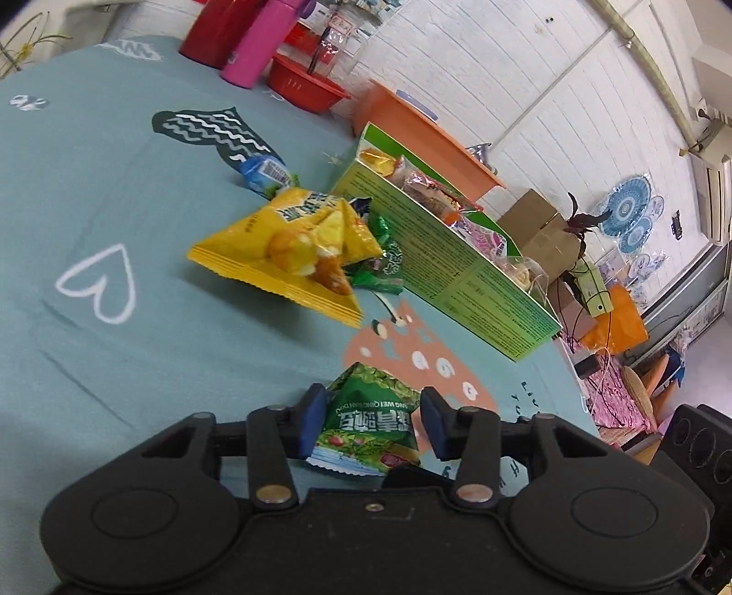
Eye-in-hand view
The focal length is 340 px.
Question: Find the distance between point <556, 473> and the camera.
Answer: It's 62 mm away.

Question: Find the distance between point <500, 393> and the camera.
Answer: It's 291 mm away.

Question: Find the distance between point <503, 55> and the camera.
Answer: It's 594 mm away.

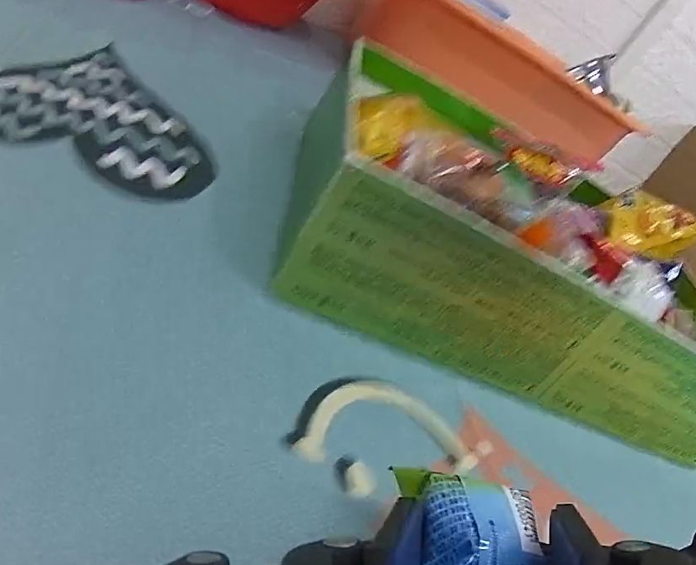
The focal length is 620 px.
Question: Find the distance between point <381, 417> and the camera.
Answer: It's 224 mm away.

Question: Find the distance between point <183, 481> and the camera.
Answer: It's 163 mm away.

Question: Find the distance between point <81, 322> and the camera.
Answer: It's 189 mm away.

